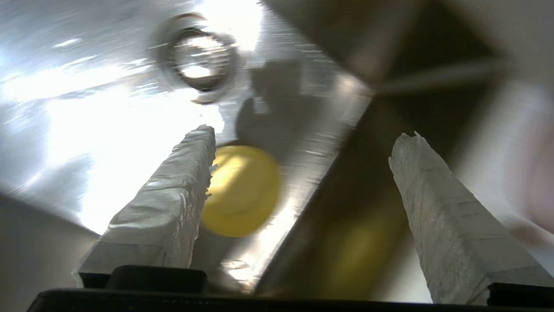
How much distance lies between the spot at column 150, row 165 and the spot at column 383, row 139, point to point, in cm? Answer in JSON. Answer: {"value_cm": 31.4}
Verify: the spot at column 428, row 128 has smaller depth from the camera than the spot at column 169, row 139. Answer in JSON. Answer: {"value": true}
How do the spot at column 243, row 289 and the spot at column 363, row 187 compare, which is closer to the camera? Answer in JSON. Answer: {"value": "spot at column 363, row 187"}
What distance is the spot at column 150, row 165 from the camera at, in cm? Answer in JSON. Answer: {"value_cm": 37.7}
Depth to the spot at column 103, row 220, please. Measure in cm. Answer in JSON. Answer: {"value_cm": 37.0}
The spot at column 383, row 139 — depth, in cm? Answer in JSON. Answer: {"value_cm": 36.7}
